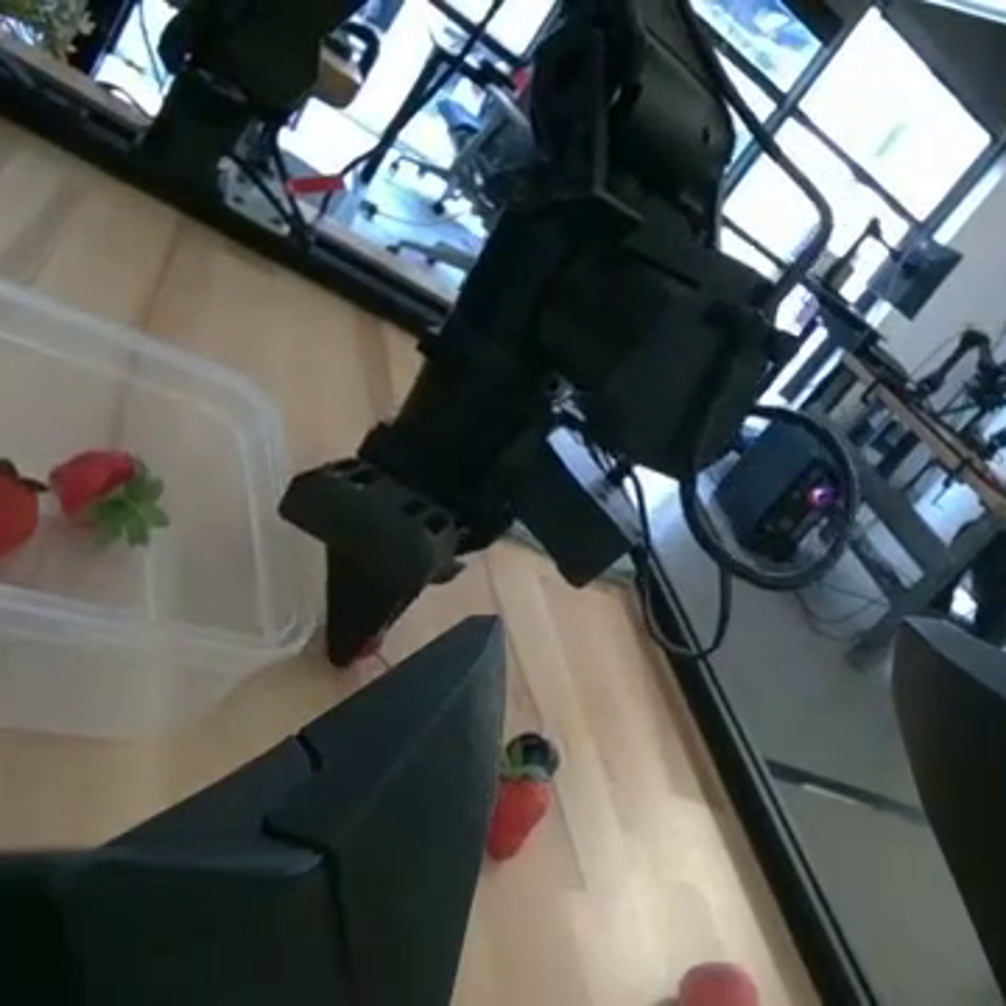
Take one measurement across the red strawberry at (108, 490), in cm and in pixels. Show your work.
Physical size ≈ 3.6 cm
Opposite edges: (108, 451), (108, 540)
Apparent size = 540 − 451 = 89 px
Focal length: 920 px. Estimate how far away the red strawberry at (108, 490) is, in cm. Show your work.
Distance from the camera = focal length × physical size / apparent size = 920 × 3.6 / 89 = 37.2 cm
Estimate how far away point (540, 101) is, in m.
0.335
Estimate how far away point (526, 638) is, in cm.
53.3
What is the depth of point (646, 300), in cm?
29.7
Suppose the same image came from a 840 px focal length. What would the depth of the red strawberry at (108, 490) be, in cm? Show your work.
Distance from the camera = focal length × physical size / apparent size = 840 × 3.6 / 89 = 34.0 cm
